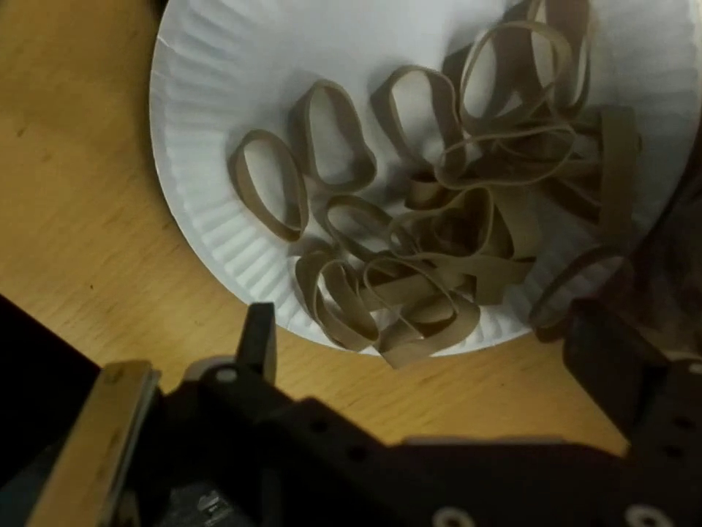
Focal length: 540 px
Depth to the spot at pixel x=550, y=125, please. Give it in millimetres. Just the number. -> 232
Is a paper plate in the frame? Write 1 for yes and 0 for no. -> 1
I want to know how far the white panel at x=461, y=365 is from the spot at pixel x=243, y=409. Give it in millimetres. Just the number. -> White panel not visible
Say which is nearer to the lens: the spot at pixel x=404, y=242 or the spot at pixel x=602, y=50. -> spot at pixel x=602, y=50
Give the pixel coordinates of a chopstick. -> No chopstick in this image
